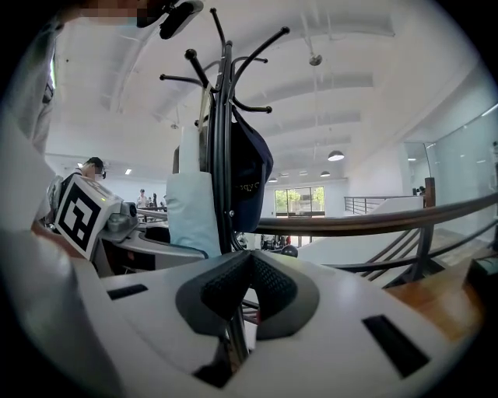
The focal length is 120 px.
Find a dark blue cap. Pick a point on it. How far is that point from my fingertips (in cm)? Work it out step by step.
Where the fingertips would meet: pixel (242, 252), depth ~ 10.7 cm
Dark blue cap: pixel (250, 167), depth ~ 24.9 cm
Forward = object depth - fingertip depth = 24.9 - 10.7 = 14.2 cm
Right of the fingertips ~ 0.9 cm
Down from the fingertips ~ -11.8 cm
Total distance = sqrt(forward**2 + right**2 + down**2) = sqrt(14.2**2 + 0.9**2 + (-11.8)**2) = 18.5 cm
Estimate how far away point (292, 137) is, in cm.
403.3
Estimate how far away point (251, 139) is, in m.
0.24
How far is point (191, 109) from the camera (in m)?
2.56
